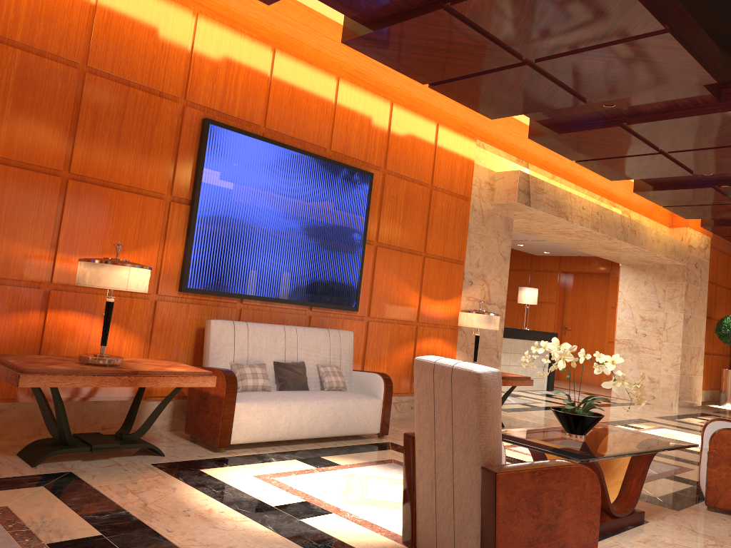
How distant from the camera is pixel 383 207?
6815 millimetres

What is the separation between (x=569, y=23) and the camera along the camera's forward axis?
173 inches

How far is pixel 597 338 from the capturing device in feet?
49.6

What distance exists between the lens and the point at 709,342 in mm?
14280

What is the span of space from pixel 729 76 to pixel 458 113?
300 centimetres

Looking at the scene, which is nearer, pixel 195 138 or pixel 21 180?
pixel 21 180

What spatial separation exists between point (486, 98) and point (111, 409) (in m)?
4.26

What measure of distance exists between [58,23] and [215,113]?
136cm

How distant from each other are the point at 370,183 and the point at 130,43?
106 inches

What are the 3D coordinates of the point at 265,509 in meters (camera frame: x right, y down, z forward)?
(-0.55, 1.43, 3.47)

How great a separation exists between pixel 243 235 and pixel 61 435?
7.25ft

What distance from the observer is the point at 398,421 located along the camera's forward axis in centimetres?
688

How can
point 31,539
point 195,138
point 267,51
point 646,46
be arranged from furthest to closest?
point 267,51 > point 195,138 > point 646,46 > point 31,539

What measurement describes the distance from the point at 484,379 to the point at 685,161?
599 cm

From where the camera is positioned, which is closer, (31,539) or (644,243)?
(31,539)

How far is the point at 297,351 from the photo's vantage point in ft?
18.4

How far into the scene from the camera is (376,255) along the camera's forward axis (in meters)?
6.74

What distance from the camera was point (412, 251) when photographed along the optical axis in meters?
7.18

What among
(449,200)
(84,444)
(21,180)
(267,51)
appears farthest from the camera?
(449,200)

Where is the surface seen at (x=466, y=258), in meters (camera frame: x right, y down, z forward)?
(1.27, 0.12, 7.94)

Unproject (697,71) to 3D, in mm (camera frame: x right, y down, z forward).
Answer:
(2593, -1385, 4946)

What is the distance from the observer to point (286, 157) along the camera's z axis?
5833 millimetres

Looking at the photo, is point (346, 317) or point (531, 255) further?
point (531, 255)
